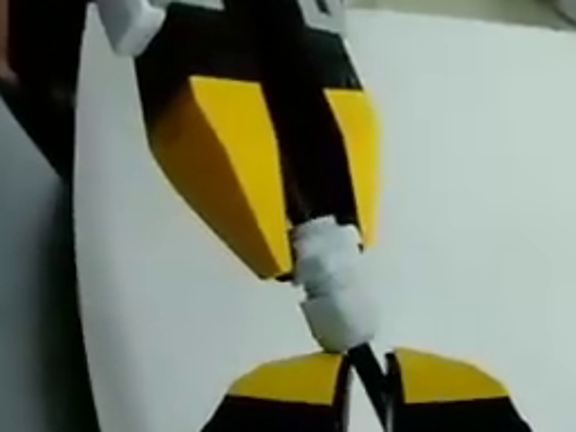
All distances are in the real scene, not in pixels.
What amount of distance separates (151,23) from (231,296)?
24.0cm

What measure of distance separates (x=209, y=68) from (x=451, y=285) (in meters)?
0.310

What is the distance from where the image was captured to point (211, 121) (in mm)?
108

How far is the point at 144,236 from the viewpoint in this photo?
1.112ft

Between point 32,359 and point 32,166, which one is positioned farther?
point 32,166

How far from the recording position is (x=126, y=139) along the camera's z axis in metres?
0.391

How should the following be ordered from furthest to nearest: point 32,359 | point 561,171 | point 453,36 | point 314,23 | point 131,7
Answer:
point 453,36 > point 561,171 > point 32,359 > point 314,23 > point 131,7

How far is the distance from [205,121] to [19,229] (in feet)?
0.821

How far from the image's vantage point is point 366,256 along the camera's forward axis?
36.9cm

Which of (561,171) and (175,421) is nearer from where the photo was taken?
(175,421)

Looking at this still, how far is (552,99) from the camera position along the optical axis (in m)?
0.596

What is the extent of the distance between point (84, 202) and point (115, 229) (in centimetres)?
3.5

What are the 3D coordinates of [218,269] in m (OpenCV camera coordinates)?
(-0.050, 0.039, 0.336)

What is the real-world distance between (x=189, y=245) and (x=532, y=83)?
1.794ft

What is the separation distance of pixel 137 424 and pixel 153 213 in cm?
15.9

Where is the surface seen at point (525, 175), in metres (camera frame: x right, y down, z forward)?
(0.258, -0.037, 0.472)

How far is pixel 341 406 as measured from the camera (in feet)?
0.284

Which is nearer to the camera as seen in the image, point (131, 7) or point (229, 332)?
point (131, 7)

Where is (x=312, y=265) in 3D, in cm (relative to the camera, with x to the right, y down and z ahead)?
(0.6, 1.2, 11.6)

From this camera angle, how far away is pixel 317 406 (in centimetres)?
8.3

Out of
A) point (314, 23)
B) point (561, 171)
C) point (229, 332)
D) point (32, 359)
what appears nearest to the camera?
point (314, 23)

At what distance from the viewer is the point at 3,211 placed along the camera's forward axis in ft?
0.917

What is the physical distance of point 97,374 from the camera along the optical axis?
10.59 inches
